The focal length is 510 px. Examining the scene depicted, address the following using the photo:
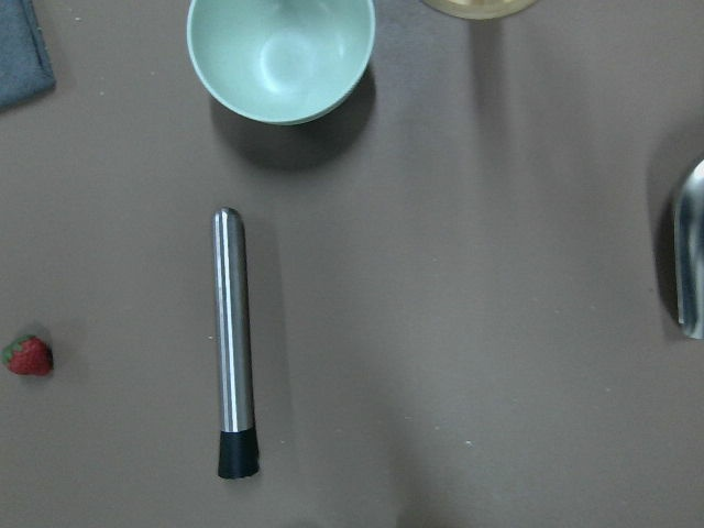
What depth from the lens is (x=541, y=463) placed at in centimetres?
39.4

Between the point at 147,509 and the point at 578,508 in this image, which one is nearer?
the point at 578,508

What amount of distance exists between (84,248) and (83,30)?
184 millimetres

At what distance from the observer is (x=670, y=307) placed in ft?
1.268

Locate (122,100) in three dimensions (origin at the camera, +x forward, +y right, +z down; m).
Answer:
(0.423, -0.192, -0.135)

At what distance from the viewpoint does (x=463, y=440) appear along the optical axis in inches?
15.69

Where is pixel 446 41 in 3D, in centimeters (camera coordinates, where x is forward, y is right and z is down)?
(40.3, 7.3, -17.5)

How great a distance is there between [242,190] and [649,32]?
1.119 ft

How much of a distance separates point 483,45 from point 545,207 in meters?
0.136

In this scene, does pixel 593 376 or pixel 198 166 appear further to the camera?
pixel 198 166

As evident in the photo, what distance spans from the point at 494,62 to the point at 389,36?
8.5 centimetres

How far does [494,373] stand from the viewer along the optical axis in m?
0.397

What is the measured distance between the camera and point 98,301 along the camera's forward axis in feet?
1.385

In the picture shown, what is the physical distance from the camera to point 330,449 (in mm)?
407

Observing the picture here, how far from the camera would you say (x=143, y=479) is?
0.417 m

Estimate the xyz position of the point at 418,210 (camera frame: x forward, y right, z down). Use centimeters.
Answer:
(40.3, 5.2, -4.1)

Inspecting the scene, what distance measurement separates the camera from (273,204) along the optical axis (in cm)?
41.2

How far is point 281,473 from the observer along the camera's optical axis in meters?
0.409

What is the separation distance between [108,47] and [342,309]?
0.964ft

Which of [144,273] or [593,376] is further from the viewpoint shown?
[144,273]

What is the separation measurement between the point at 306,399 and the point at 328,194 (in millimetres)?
166
